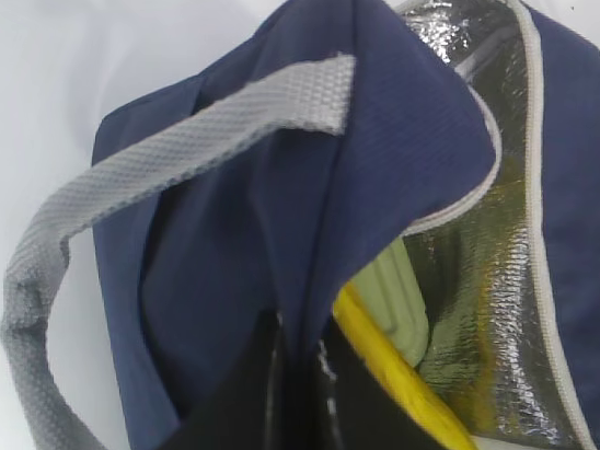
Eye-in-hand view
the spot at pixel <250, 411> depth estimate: 7.9 centimeters
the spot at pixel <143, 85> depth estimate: 32.8 centimeters
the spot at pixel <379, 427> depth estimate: 7.5 centimeters
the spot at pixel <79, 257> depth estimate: 30.0 centimeters
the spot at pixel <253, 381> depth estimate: 8.7 centimeters
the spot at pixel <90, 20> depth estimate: 32.0 centimeters
